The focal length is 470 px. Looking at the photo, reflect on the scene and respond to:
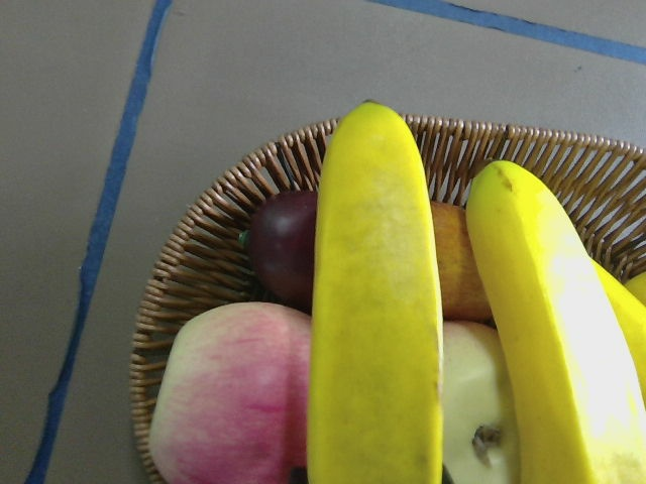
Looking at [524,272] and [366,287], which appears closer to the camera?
[366,287]

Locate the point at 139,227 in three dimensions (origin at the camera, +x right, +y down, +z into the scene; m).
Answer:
(-0.100, -0.007, 0.254)

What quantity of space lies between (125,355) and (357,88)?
19.4cm

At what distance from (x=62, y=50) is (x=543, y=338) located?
0.282 meters

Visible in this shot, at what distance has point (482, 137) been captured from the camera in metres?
0.221

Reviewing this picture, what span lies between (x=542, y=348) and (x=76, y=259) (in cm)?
22.9

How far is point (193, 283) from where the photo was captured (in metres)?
0.221

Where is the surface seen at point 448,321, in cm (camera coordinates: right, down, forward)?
(5.3, 3.4, 19.9)

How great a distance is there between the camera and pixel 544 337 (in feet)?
0.508

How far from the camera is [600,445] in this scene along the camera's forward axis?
0.459 feet

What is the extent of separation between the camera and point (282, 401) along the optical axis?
16.0 cm

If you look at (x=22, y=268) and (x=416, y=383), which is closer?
(x=416, y=383)

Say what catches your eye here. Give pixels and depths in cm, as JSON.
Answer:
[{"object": "orange fruit", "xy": [459, 272], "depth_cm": 19.1}]

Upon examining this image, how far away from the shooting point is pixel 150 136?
25.9cm

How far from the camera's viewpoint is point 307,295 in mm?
198

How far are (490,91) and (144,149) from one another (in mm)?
199

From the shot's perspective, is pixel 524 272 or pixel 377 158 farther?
pixel 524 272

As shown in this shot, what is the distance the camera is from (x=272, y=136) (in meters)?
0.262
